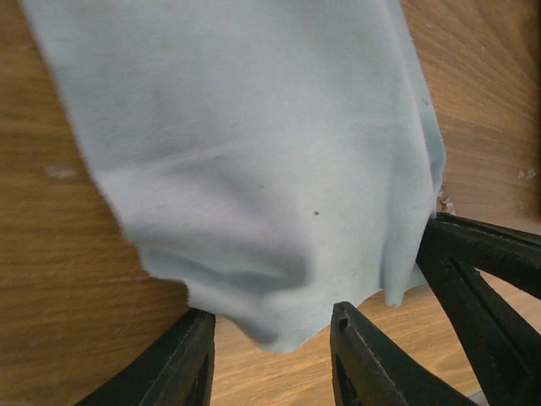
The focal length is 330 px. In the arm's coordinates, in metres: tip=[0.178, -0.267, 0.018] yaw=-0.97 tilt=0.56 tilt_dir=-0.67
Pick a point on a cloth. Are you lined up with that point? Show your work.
Cloth: pixel (259, 139)
Going straight down, the gripper lands at: (258, 311)
Gap right in the image ~ 0.003 m
Gap up in the image ~ 0.052 m
Image right, in the arm's axes = (cos(yaw), sin(yaw)) = (cos(-0.97), sin(-0.97)) = (0.565, -0.825)
Image up, in the arm's axes = (-sin(yaw), cos(yaw)) = (0.825, 0.565)
Move = gap right * image right + gap up * image up = 0.003 * (0.565, -0.825) + 0.052 * (0.825, 0.565) = (0.045, 0.027) m
New position = tip + move = (0.178, -0.267) + (0.045, 0.027) = (0.223, -0.240) m
Distance to move = sqrt(0.045**2 + 0.027**2) = 0.052 m
Lined up (within 0.02 m)? 0.052 >= 0.02, so no
